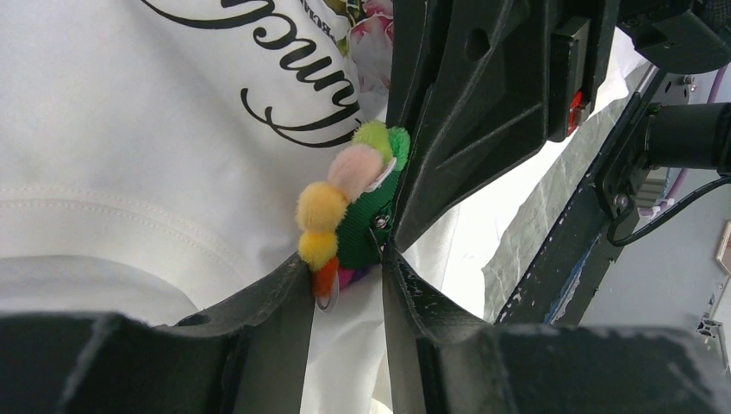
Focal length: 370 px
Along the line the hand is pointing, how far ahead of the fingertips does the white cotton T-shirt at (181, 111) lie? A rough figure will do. ~5 centimeters
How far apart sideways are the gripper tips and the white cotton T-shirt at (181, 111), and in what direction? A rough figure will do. 7 centimeters to the left
